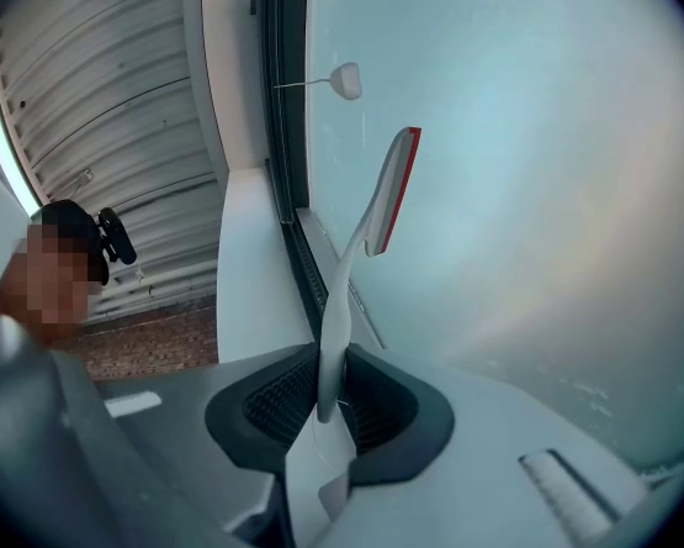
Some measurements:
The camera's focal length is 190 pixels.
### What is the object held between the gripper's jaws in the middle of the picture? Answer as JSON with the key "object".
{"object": "squeegee"}

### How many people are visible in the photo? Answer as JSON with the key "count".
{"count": 1}

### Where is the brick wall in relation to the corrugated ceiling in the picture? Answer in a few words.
below the ceiling

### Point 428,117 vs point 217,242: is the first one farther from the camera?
no

